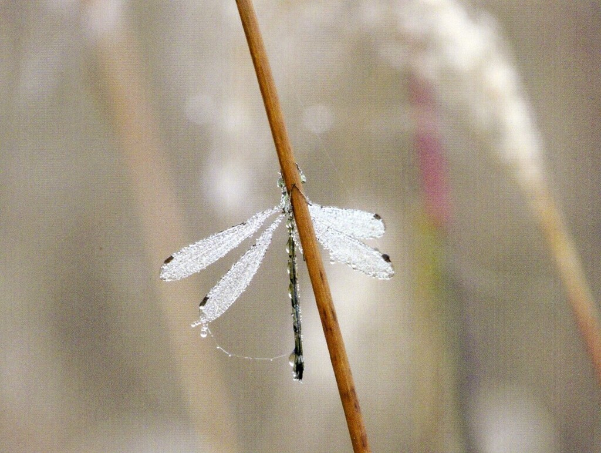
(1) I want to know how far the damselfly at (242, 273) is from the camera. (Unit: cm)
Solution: 13.7 centimeters
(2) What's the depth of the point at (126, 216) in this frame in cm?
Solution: 16.4 centimeters
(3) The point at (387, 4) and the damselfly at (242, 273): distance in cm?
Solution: 7.0 centimeters
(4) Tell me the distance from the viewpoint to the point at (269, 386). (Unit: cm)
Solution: 16.6 centimeters
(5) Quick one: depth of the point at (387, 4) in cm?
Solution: 16.8 centimeters
